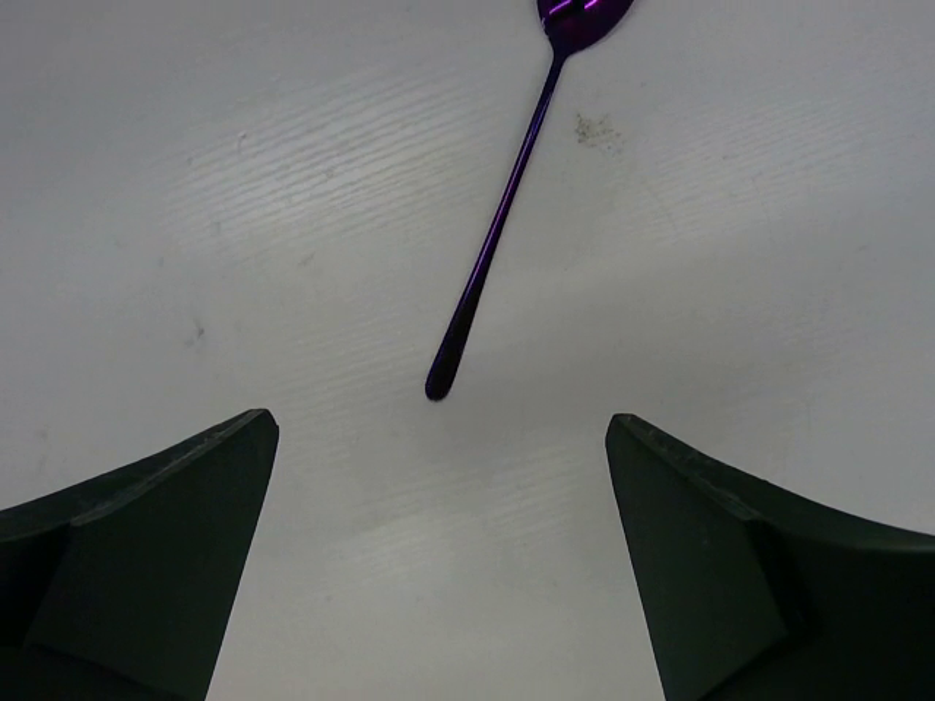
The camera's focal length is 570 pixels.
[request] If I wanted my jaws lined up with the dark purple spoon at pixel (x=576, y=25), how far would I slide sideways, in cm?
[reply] Probably 4.8 cm to the right.
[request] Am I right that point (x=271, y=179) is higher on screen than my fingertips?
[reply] Yes.
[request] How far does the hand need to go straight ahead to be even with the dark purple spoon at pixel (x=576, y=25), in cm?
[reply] That'd be 15.3 cm.
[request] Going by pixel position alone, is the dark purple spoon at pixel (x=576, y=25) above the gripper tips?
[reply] Yes.
